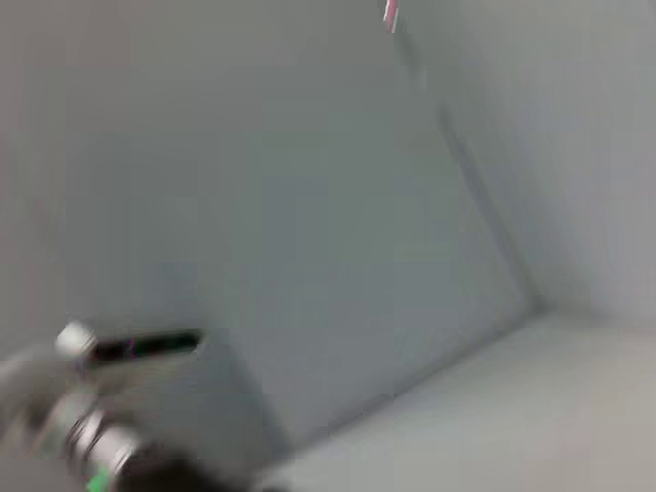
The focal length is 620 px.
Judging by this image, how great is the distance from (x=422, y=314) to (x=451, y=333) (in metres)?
0.052

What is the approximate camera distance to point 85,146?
34.79 inches

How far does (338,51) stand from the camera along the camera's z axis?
899 millimetres

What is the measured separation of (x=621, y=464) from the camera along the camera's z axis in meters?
0.512

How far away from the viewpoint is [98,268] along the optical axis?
894 mm

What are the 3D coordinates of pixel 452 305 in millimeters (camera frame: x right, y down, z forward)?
(177, 88, 931)

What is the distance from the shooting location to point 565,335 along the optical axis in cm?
80.5

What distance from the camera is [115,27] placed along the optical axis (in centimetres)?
88.4

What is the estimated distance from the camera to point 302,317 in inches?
35.92

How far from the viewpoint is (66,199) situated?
88.6cm

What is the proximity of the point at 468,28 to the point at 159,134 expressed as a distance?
448 mm

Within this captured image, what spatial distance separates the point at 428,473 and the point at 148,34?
69.1 cm

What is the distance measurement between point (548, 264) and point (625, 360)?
232 mm

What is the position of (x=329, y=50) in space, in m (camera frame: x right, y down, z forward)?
(-0.008, -0.284, 0.899)

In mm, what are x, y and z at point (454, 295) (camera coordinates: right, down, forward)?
(180, 72, 931)

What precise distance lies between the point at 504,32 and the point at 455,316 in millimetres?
406

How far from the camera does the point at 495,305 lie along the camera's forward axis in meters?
0.939

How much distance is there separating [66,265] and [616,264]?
0.738 m
